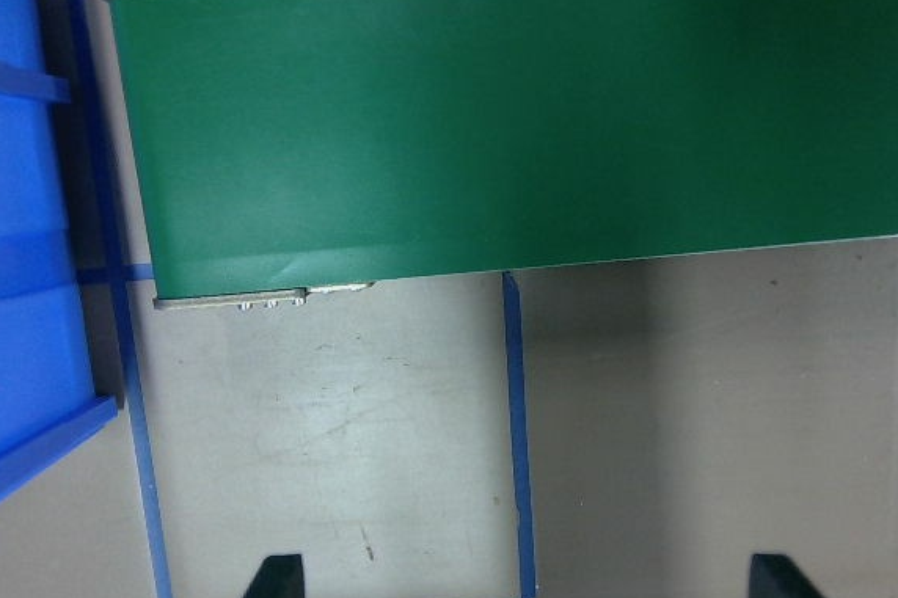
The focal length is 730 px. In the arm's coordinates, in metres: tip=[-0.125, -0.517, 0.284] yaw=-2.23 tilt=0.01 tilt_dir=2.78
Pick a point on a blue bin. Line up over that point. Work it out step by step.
Blue bin: pixel (35, 405)
Spot straight below the gripper: (498, 341)
Gap right in the picture ≈ -0.249 m
Gap up in the picture ≈ -0.018 m
Picture right, in the arm's axes = (cos(yaw), sin(yaw)) = (cos(-2.23), sin(-2.23)) = (-0.612, -0.790)
Picture up, in the arm's axes = (-sin(yaw), cos(yaw)) = (0.790, -0.612)
Move = gap right × picture right + gap up × picture up = -0.249 × (-0.612, -0.790) + (-0.018) × (0.790, -0.612) = (0.138, 0.208) m
New position = tip + move = (-0.125, -0.517) + (0.138, 0.208) = (0.013, -0.309) m
Distance to move = √(0.138² + 0.208²) = 0.250 m
Lined up before moving (within 0.02 m)? 0.250 ≥ 0.02, so no
